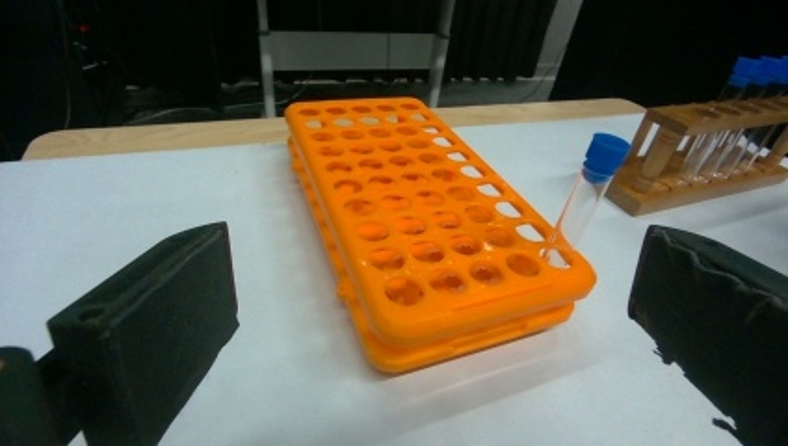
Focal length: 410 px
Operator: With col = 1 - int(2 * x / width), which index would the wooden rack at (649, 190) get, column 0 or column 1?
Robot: Column 0.
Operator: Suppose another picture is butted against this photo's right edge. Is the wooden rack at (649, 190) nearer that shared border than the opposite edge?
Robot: Yes.
